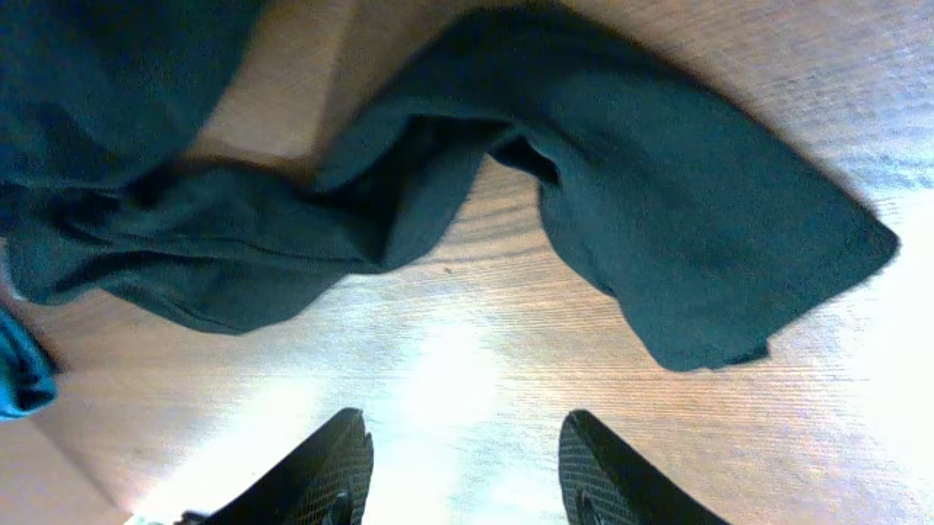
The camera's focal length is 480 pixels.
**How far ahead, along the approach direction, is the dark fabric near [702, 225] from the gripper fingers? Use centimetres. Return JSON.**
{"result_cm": 8.4}

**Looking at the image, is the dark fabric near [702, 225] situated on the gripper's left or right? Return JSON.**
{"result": "right"}

